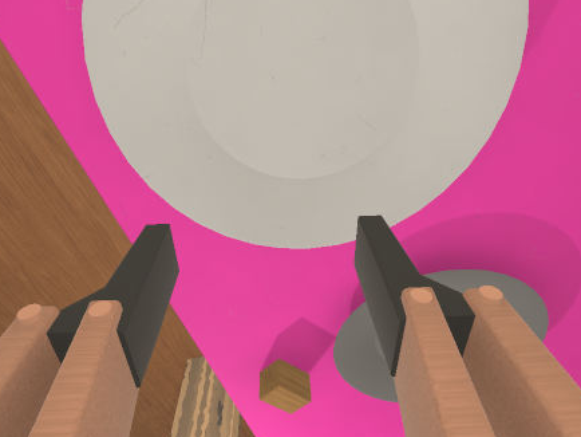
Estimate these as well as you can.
Question: Quick check: fingertips to the plate located at (303, 78), along the approach axis, how far? Round it. Answer in a sentence.
Answer: The fingertips would draw even with the plate located at (303, 78) after a forward move of 13 centimetres.

Question: How far is the block located at (284, 386) from the end of the gripper fingers? Round it. Answer in a sentence.
Answer: Distance from the claw tips to the block located at (284, 386) is estimated at 28 centimetres.

Question: You're looking through the wrist camera. How would you move to aim straight at the plate located at (303, 78)? Round it. Answer in a sentence.
Answer: To point right at the plate located at (303, 78), I need to shift 2 centimetres to the right and 3 centimetres up.

Question: The spot at pixel (537, 134) within 10 centimetres of the fingers' ends? Write 1 for yes and 0 for no.
Answer: 0

